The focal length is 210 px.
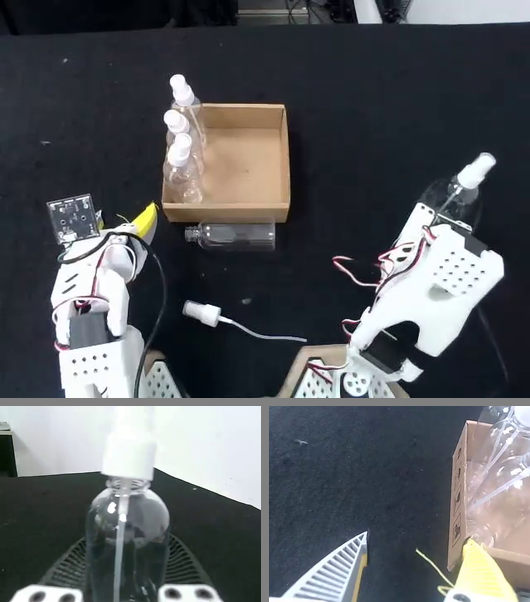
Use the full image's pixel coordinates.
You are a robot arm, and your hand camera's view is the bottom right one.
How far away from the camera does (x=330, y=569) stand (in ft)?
0.31

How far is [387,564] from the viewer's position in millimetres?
189

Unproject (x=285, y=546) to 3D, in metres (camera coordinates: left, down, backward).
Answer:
(0.102, 0.038, -0.186)

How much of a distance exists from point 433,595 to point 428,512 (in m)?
0.08

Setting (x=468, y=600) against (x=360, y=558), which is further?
(x=360, y=558)

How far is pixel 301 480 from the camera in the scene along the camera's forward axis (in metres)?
0.23

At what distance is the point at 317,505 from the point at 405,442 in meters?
0.14

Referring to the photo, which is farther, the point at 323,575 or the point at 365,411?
the point at 365,411

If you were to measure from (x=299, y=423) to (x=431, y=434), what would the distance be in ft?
0.59

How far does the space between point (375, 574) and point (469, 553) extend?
96 mm

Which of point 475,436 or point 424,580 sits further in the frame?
point 475,436

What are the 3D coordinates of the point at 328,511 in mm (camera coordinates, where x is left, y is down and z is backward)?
(72, 7, -211)

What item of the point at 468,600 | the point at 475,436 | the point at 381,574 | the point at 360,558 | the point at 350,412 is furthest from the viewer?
the point at 350,412

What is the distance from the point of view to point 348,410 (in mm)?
303

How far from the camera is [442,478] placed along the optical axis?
0.25m

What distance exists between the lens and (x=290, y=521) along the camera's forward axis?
199 millimetres

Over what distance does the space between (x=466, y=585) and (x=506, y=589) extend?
1.5cm

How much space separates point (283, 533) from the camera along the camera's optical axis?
192 mm

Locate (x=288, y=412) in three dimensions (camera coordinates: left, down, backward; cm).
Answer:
(15.5, -12.8, -28.6)

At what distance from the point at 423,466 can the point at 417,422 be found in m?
0.09

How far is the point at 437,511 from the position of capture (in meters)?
0.23

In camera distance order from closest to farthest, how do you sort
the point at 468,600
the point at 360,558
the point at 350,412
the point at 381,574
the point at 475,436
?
1. the point at 468,600
2. the point at 360,558
3. the point at 381,574
4. the point at 475,436
5. the point at 350,412

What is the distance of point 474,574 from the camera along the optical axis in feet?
0.32
